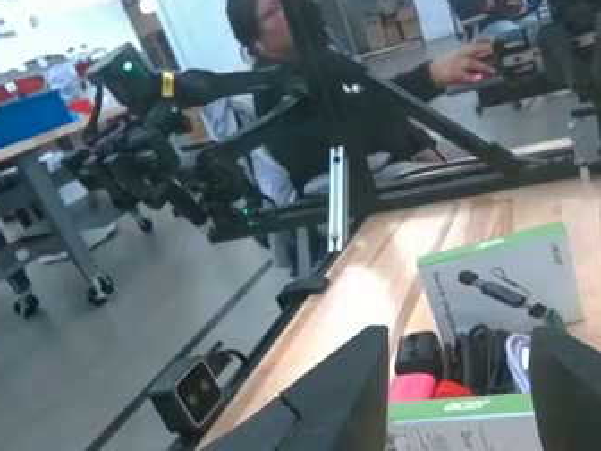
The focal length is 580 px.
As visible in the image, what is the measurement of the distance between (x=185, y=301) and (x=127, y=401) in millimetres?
800

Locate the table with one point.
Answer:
[315, 351]

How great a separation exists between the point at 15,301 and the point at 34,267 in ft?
1.60

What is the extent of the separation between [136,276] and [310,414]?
3754mm

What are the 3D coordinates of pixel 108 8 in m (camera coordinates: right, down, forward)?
(-1.432, -1.657, 4.814)

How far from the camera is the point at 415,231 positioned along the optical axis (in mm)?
726

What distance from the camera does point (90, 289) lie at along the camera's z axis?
351.0 centimetres

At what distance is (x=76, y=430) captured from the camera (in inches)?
87.72

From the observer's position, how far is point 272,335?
0.61 metres

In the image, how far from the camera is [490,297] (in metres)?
0.43

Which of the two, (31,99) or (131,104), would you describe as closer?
(131,104)

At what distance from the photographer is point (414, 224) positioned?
2.451 ft

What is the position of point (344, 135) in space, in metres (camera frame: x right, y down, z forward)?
(0.063, -0.125, 0.813)

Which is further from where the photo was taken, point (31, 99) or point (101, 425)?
point (31, 99)

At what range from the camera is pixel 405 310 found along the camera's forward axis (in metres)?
0.55

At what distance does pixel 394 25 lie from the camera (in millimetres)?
4745

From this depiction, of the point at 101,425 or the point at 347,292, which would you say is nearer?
the point at 347,292

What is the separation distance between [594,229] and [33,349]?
3122mm
